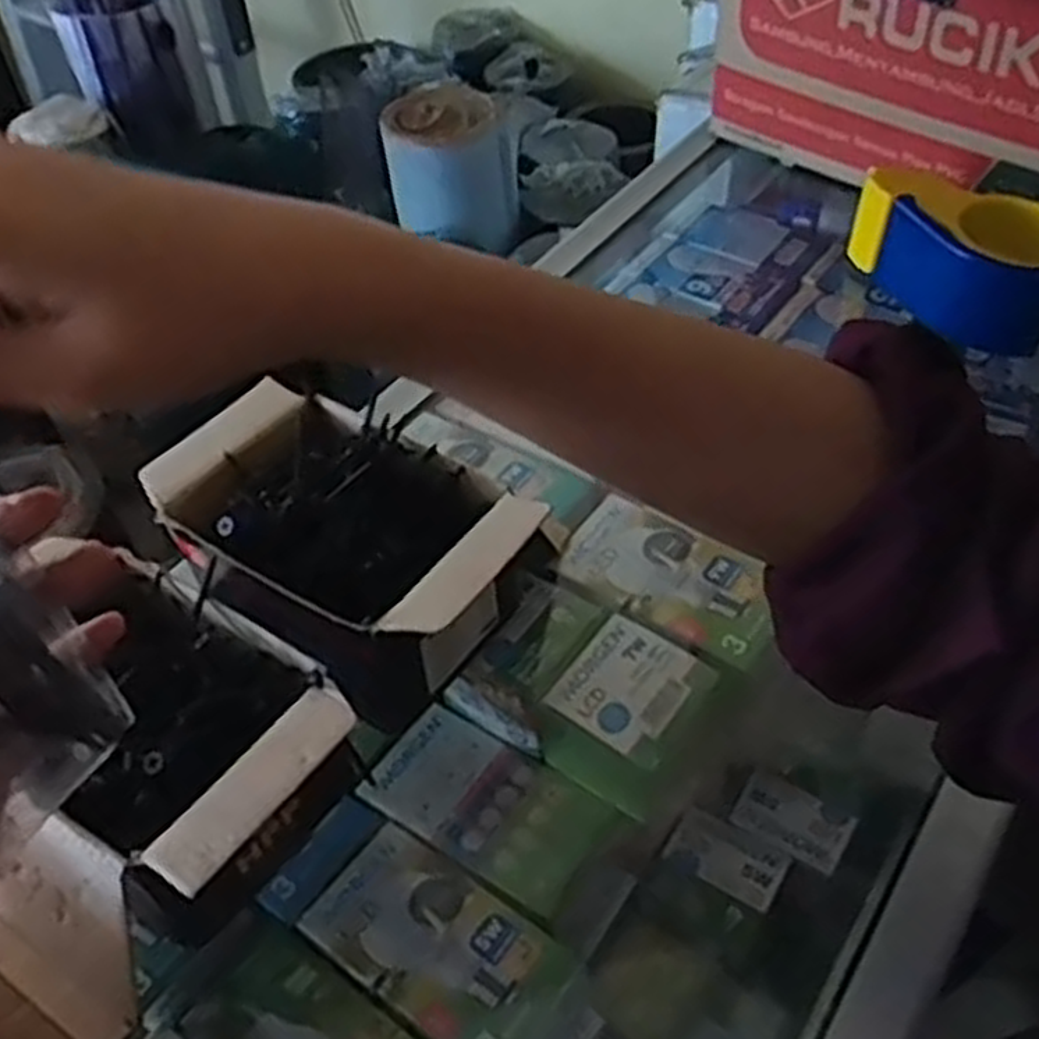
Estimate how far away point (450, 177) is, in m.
0.939
